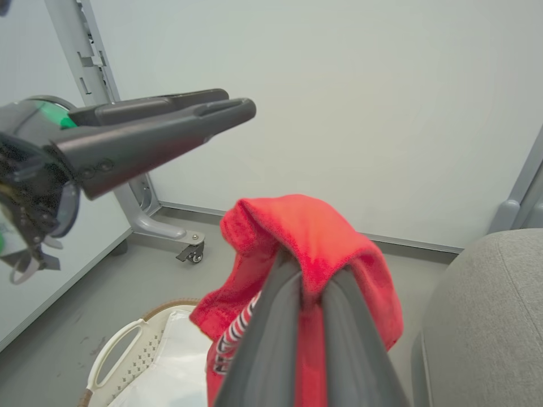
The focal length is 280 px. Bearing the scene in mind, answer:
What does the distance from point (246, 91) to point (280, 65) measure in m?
0.10

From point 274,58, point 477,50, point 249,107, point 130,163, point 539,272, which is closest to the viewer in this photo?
point 130,163

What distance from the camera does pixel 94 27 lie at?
64.1 centimetres

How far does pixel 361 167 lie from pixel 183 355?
52.2 centimetres

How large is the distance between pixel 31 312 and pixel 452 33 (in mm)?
953

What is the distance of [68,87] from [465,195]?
874 millimetres

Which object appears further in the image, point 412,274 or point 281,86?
point 412,274

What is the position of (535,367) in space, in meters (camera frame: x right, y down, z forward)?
(0.232, 0.146, 0.212)

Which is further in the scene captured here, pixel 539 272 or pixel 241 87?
pixel 241 87

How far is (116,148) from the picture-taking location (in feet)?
0.38

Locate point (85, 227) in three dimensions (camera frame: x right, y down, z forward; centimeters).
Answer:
(-42.6, 5.6, 67.4)

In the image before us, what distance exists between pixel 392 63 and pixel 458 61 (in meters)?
0.11

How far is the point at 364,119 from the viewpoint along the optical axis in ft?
1.84

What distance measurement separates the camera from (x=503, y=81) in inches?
17.37

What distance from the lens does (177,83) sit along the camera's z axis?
662 mm

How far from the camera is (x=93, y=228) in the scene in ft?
2.27

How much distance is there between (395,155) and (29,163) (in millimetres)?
602

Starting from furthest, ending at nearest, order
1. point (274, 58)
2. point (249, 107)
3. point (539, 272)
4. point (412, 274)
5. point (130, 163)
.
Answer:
point (412, 274), point (274, 58), point (539, 272), point (249, 107), point (130, 163)

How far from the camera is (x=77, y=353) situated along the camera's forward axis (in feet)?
1.98

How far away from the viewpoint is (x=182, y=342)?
1.677 feet

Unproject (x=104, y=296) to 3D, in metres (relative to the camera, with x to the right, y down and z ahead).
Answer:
(-0.412, 0.231, 0.722)

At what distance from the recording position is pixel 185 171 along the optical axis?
80.7cm

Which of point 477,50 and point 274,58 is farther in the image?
point 274,58
